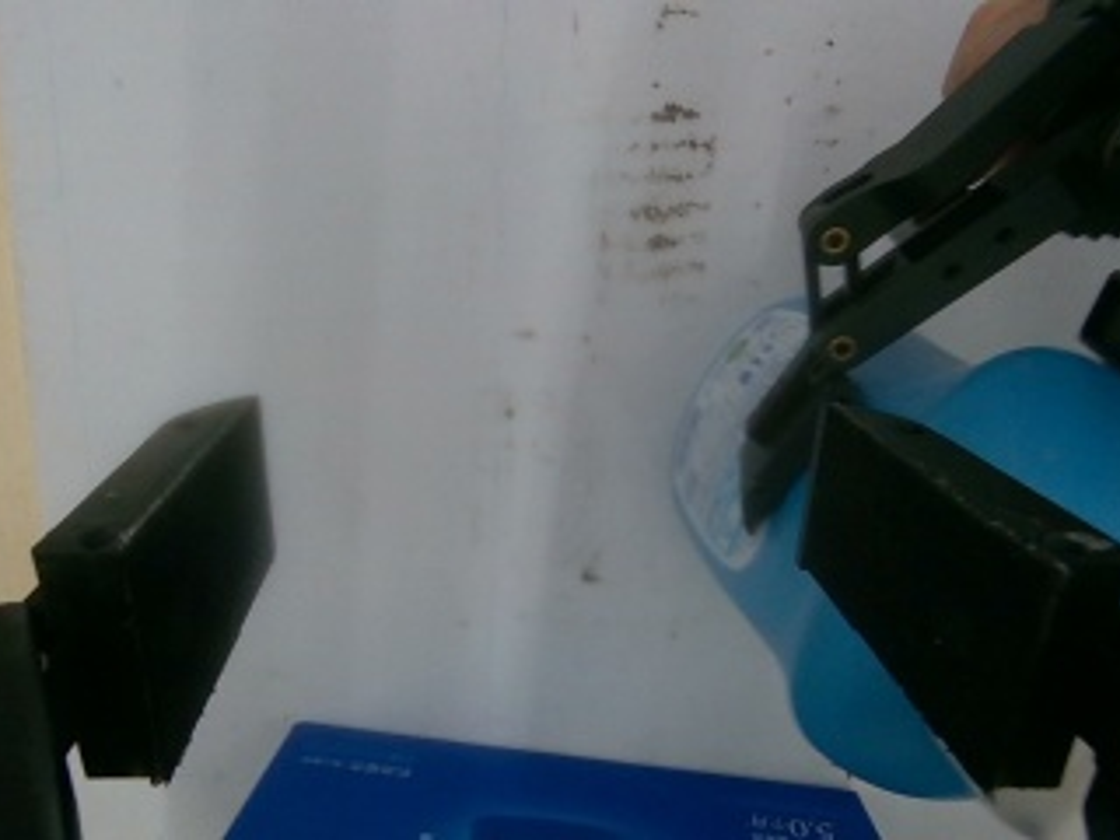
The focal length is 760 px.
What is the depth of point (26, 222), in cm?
31.2
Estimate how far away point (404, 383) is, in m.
0.305
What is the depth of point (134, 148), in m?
0.300
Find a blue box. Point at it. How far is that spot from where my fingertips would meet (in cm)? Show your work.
Where the fingertips would meet: at (531, 463), depth ~ 11.2 cm
Blue box: at (365, 785), depth ~ 30.4 cm
Forward = object depth - fingertip depth = 30.4 - 11.2 = 19.2 cm
Right of the fingertips ~ -4.8 cm
Down from the fingertips ~ 14.1 cm
Straight-line distance = sqrt(forward**2 + right**2 + down**2) = sqrt(19.2**2 + (-4.8)**2 + 14.1**2) = 24.3 cm
